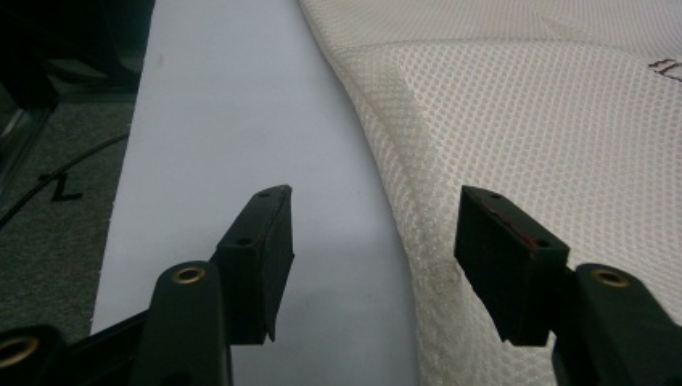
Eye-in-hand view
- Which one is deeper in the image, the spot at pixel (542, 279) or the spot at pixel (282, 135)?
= spot at pixel (282, 135)
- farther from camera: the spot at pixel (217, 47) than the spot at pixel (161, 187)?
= yes
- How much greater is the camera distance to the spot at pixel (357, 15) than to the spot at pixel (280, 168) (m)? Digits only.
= 0.093
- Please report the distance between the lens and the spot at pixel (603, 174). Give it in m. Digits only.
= 0.169
